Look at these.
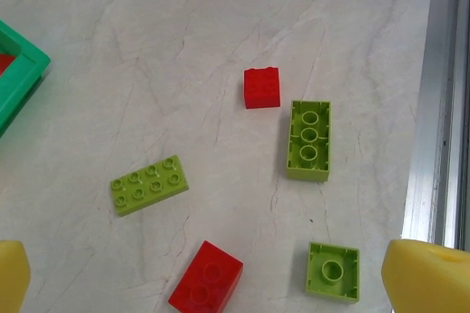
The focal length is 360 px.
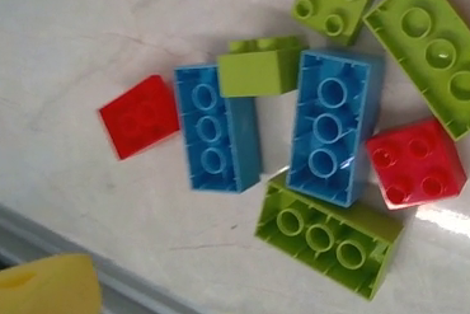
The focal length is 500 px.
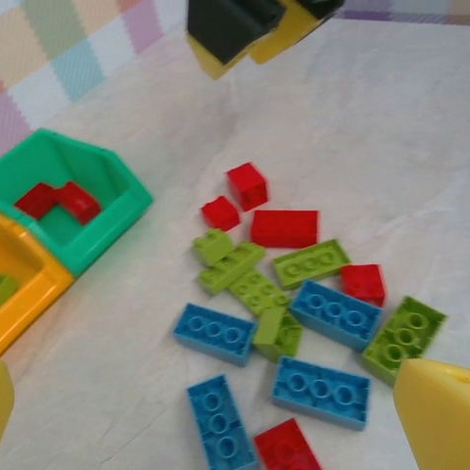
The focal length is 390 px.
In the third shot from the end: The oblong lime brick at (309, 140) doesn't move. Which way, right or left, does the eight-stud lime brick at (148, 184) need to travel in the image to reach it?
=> right
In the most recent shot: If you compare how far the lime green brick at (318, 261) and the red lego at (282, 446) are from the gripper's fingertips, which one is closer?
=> red lego
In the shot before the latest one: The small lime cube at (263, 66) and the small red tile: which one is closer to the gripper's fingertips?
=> small lime cube
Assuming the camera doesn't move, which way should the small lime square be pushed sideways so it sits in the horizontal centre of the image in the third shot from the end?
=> left
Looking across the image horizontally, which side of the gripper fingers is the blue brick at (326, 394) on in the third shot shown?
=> right
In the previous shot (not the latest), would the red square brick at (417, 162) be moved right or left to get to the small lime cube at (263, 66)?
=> left
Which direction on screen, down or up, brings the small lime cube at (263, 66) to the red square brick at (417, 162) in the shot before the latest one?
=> down
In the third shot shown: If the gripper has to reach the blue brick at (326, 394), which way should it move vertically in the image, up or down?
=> down
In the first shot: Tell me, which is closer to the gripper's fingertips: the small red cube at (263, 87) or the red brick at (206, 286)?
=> red brick
